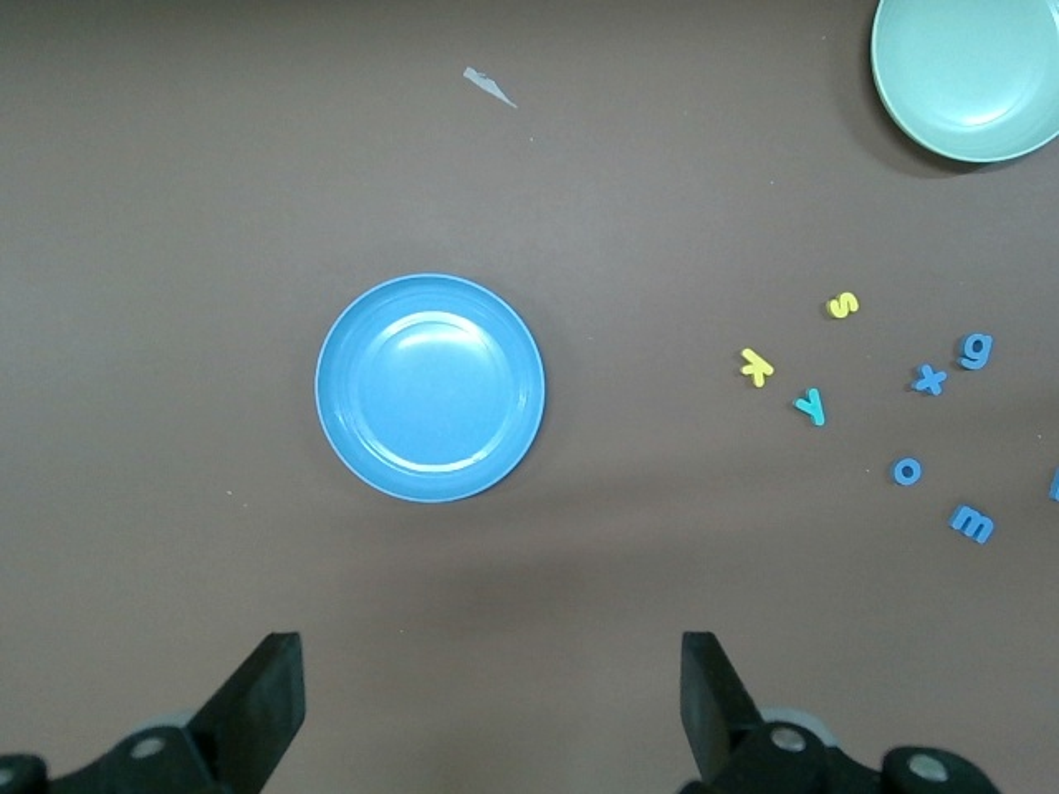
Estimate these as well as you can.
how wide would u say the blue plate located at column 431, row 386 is 19.8 cm.
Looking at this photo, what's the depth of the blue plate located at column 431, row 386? 56.9 cm.
